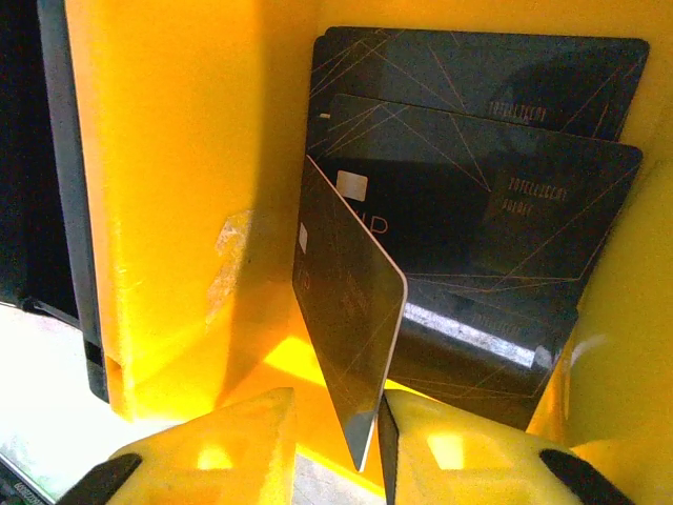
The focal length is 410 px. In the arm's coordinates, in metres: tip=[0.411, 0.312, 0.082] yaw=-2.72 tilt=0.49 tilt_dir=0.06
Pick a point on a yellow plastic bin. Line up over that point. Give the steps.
Yellow plastic bin: pixel (159, 158)
Spot straight below the gripper: (352, 391)
Offset right in the picture ≈ -0.043 m
Offset up in the picture ≈ 0.054 m
Picture right, in the arm's axes = (cos(yaw), sin(yaw)) = (cos(-2.72), sin(-2.72)) = (-0.912, -0.409)
Picture up, in the arm's axes = (-sin(yaw), cos(yaw)) = (0.409, -0.912)
Move = offset right × picture right + offset up × picture up = -0.043 × (-0.912, -0.409) + 0.054 × (0.409, -0.912) = (0.061, -0.032) m
New position = tip + move = (0.411, 0.312) + (0.061, -0.032) = (0.472, 0.280) m
Distance to move = √(0.061² + (-0.032)²) = 0.069 m
Lined up to begin with (within 0.02 m)? 0.069 ≥ 0.02, so no
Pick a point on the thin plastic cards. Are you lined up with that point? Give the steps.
Thin plastic cards: pixel (473, 179)
Spot straight below the gripper: (352, 391)
Offset right in the picture ≈ 0.017 m
Offset up in the picture ≈ 0.046 m
Picture right, in the arm's axes = (cos(yaw), sin(yaw)) = (cos(-2.72), sin(-2.72)) = (-0.912, -0.409)
Picture up, in the arm's axes = (-sin(yaw), cos(yaw)) = (0.409, -0.912)
Move = offset right × picture right + offset up × picture up = 0.017 × (-0.912, -0.409) + 0.046 × (0.409, -0.912) = (0.003, -0.049) m
New position = tip + move = (0.411, 0.312) + (0.003, -0.049) = (0.414, 0.263) m
Distance to move = √(0.003² + (-0.049)²) = 0.049 m
Lined up (within 0.02 m)? 0.049 ≥ 0.02, so no
